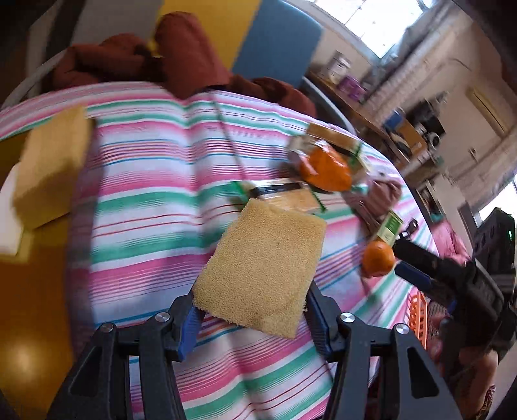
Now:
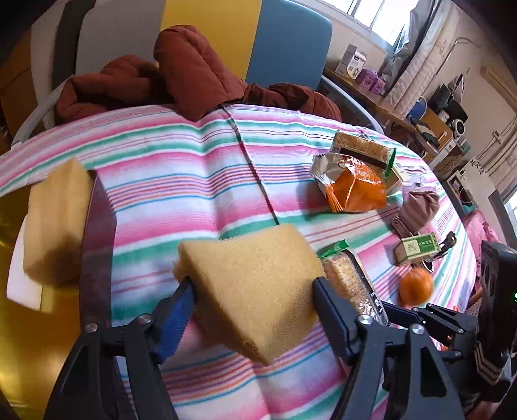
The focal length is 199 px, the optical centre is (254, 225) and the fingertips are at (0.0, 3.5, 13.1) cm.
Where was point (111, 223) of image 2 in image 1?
[99, 173]
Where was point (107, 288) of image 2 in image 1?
[90, 231]
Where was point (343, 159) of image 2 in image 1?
[315, 140]
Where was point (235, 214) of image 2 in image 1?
[212, 176]
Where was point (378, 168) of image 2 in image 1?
[344, 156]
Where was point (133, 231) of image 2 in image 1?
[118, 182]
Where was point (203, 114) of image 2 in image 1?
[190, 94]
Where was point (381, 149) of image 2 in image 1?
[349, 140]
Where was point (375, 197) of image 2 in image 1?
[340, 178]
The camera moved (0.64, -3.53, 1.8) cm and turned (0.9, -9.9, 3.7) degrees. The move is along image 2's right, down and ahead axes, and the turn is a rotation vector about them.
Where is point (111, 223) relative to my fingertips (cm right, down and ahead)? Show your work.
Same point in image 1: (99, 173)
Lens distortion: too large to triangulate
Depth by eye: about 14.1 cm
Right of the camera: about -12.5 cm
Down from the camera: about -0.1 cm
From the fingertips = (right, down, depth) - fingertips = (-12.5, -0.1, 14.1) - (0.0, 3.5, 13.1) = (-12.5, -3.6, 1.0) cm
Between the fingers? no
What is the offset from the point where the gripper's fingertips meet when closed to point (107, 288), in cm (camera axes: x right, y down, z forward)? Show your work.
Same point in image 1: (90, 231)
Lens distortion: too large to triangulate
Depth by eye: about 11.7 cm
Right of the camera: about -11.3 cm
Down from the camera: about 4.8 cm
From the fingertips = (right, down, depth) - fingertips = (-11.3, 4.8, 11.7) - (0.0, 3.5, 13.1) = (-11.3, 1.3, -1.4) cm
Between the fingers? no
